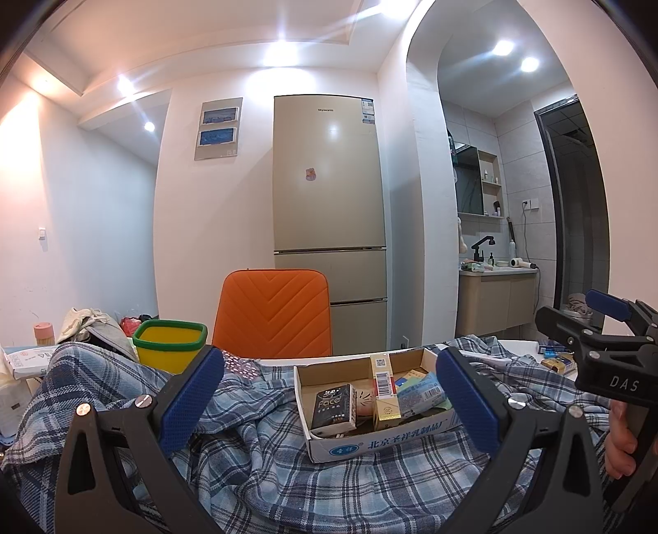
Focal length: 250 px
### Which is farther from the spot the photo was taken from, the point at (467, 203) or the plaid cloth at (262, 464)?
The point at (467, 203).

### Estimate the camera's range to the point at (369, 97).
About 1.6m.

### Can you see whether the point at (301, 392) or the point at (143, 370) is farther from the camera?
The point at (301, 392).

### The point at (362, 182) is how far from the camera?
About 1.1m.

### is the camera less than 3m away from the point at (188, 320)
Yes.

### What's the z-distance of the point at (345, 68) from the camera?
About 1.5m.

